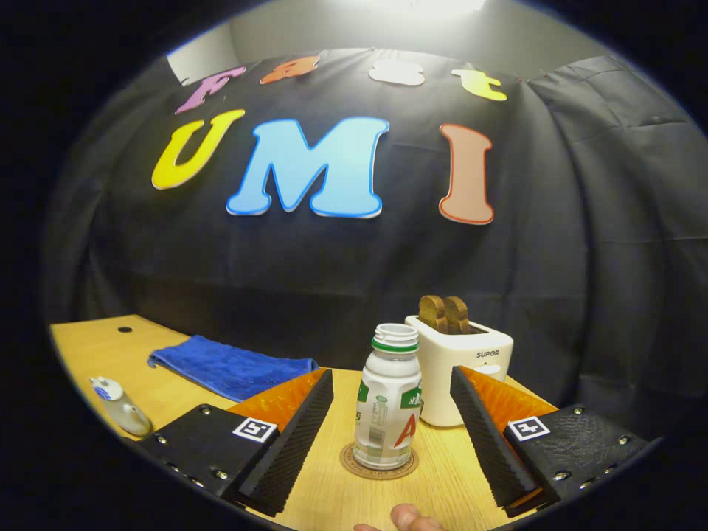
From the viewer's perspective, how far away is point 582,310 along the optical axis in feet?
1.292

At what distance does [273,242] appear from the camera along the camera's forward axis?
471 mm

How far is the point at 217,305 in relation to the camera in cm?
48.7

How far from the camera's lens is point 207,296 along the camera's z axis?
48.8cm

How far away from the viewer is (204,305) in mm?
491

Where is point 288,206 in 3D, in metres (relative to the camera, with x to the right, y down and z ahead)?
(-0.139, -0.137, 0.466)

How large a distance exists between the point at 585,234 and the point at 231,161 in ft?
3.267

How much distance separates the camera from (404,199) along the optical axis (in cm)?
47.1

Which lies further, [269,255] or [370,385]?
[269,255]

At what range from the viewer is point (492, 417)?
68 mm

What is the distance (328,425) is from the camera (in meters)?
0.273

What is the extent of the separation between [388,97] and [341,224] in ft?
1.473

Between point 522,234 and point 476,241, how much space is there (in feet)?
0.508

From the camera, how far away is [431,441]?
22.3 cm

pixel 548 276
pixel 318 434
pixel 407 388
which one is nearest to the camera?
pixel 407 388

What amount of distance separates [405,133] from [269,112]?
1.285 ft

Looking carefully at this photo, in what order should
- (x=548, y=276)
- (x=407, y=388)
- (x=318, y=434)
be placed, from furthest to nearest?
1. (x=548, y=276)
2. (x=318, y=434)
3. (x=407, y=388)

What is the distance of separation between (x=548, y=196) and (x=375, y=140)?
513 millimetres

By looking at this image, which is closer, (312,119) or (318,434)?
(318,434)

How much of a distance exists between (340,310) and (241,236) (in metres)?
0.284

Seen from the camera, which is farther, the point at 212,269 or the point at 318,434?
the point at 212,269

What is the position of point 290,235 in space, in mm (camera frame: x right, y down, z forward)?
(-131, -69, 469)

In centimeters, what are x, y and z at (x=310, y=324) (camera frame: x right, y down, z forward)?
(-9.5, 14.0, 47.7)
